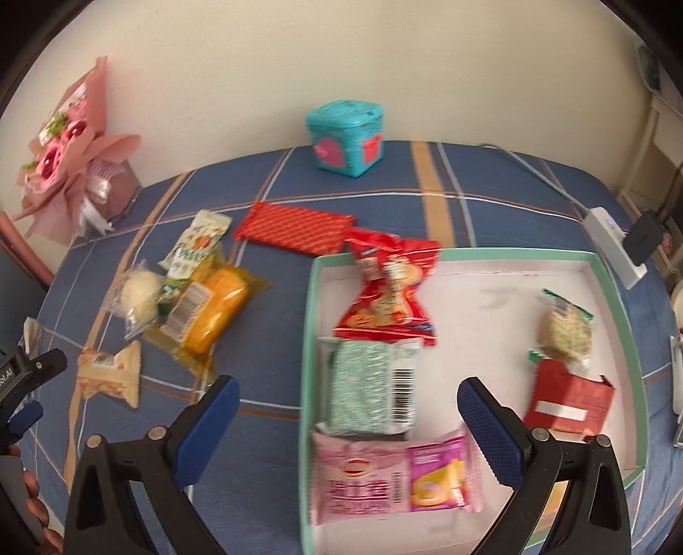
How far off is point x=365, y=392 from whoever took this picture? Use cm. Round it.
15 centimeters or so.

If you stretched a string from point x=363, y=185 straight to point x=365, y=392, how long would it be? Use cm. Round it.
Roughly 24 centimeters in a straight line.

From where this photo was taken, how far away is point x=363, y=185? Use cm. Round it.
I'd say 29 centimeters.

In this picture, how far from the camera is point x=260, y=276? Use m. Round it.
Point x=260, y=276 sits about 0.24 meters away.

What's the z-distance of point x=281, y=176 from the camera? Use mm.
Estimated at 327 millimeters.

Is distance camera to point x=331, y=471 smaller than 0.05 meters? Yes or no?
No

